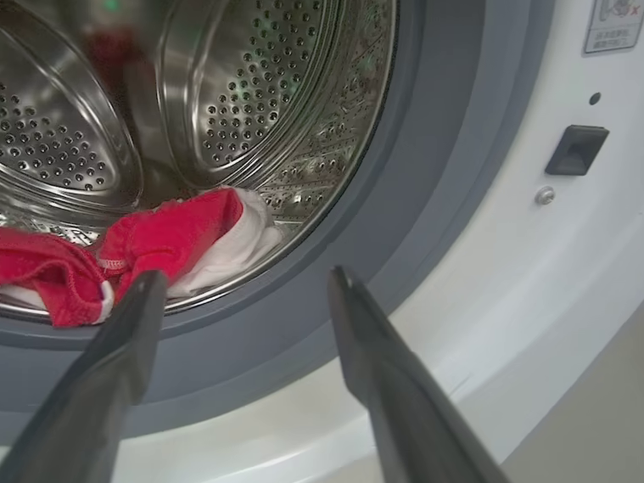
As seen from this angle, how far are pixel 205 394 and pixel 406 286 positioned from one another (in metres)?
0.112

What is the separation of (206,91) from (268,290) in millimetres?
262

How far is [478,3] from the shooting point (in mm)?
136

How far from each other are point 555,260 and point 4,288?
0.305 meters

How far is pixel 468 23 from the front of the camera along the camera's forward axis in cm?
14.2

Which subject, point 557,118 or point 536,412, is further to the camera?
point 536,412

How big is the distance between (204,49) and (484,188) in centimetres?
31.0

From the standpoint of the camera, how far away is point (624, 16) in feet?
0.513

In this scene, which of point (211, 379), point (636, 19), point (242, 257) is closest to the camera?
point (636, 19)

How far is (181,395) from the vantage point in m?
0.203

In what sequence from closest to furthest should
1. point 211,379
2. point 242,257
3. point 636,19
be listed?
point 636,19, point 211,379, point 242,257

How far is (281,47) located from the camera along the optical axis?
411 mm

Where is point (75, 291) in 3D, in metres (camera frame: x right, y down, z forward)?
(-0.147, 0.031, 0.227)

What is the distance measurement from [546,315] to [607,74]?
120 mm

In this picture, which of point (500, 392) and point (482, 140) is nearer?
point (482, 140)

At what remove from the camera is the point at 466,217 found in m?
0.192

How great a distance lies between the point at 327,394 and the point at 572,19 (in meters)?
0.207

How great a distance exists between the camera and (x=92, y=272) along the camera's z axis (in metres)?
0.234

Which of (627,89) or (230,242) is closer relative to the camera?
(627,89)

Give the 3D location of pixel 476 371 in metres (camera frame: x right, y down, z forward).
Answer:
(0.083, 0.071, 0.250)

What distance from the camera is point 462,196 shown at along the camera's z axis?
0.588ft

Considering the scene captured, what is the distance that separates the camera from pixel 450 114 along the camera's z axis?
0.528ft

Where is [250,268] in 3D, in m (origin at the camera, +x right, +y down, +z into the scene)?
(-0.044, 0.017, 0.253)
